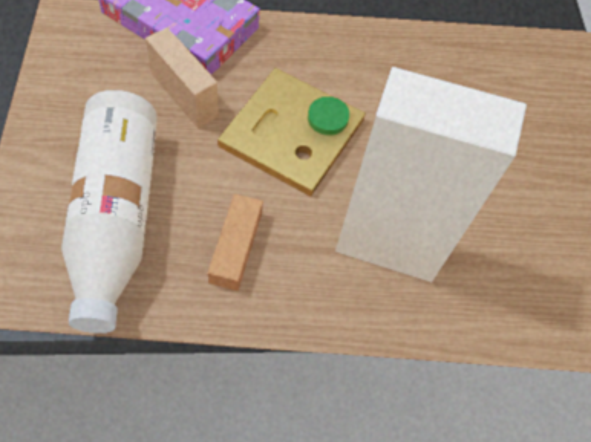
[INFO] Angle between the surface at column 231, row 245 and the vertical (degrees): 90°
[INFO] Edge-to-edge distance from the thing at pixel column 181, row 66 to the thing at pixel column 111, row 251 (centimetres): 3 centimetres
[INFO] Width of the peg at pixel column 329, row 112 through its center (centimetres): 3 centimetres
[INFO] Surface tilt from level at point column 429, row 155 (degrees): 90°
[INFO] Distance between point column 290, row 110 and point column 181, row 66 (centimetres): 9 centimetres
